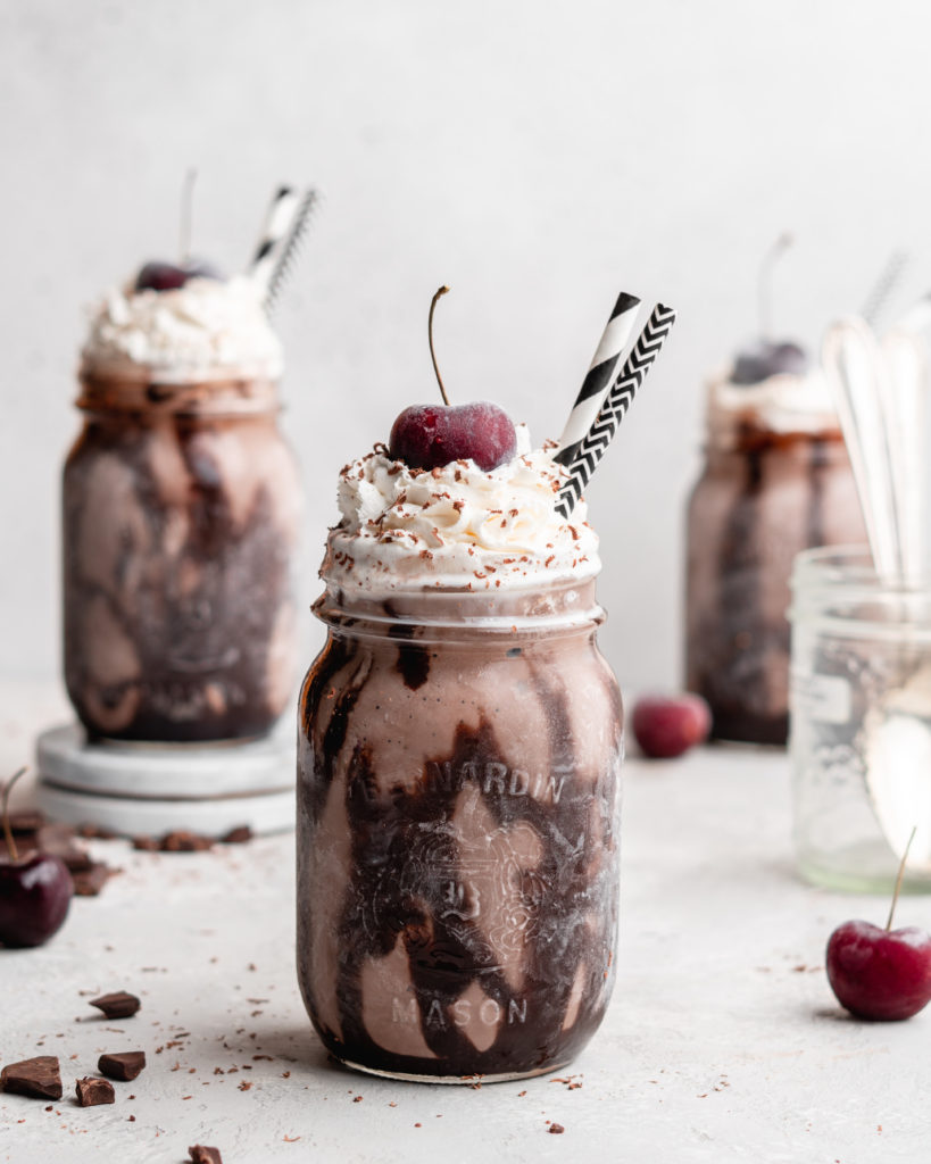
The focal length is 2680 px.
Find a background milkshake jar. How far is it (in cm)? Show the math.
Position in the image: (179, 516)
Edges: (179, 739), (182, 268)
Size in pixels = sqrt((182 - 179)^2 + (739 - 268)^2) = 471 px
Physical size: about 16.0 cm
Distance = focal length * physical size / size in pixels = 2680 * 16.0 / 471 = 91.0 cm
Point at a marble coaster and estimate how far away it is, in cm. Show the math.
Position in the image: (166, 784)
Edges: (39, 778), (292, 789)
Size in pixels = sqrt((292 - 39)^2 + (789 - 778)^2) = 253 px
Physical size: about 8.7 cm
Distance = focal length * physical size / size in pixels = 2680 * 8.7 / 253 = 92.2 cm
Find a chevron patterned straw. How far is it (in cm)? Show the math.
Position in the image: (615, 405)
Edges: (558, 513), (668, 307)
Size in pixels = sqrt((668 - 558)^2 + (513 - 307)^2) = 234 px
Physical size: about 6.1 cm
Distance = focal length * physical size / size in pixels = 2680 * 6.1 / 234 = 69.9 cm
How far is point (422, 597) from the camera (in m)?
0.67
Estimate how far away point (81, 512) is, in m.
0.91
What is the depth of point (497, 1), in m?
1.21
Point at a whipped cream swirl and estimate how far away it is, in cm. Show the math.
Position in the image: (457, 525)
Edges: (332, 530), (588, 525)
Size in pixels = sqrt((588 - 332)^2 + (530 - 525)^2) = 256 px
Physical size: about 6.5 cm
Distance = focal length * physical size / size in pixels = 2680 * 6.5 / 256 = 68.0 cm
